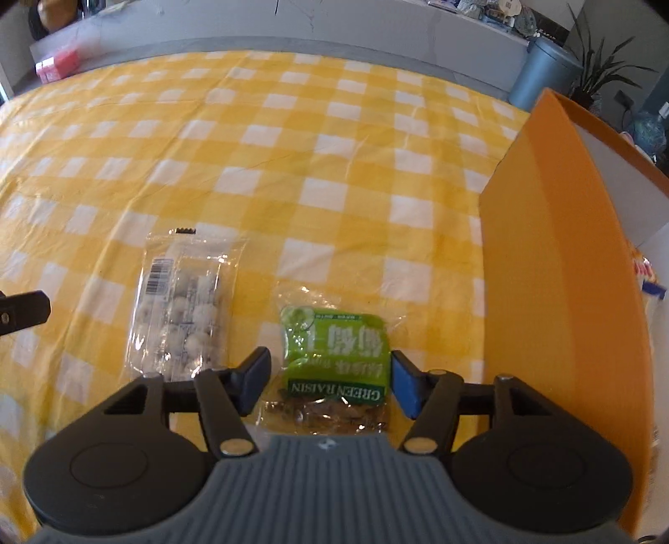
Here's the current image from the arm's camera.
farther object (point (186, 66) | the green raisin packet) - point (186, 66)
farther of point (123, 375) and point (586, 319) - point (123, 375)
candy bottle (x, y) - not in the image
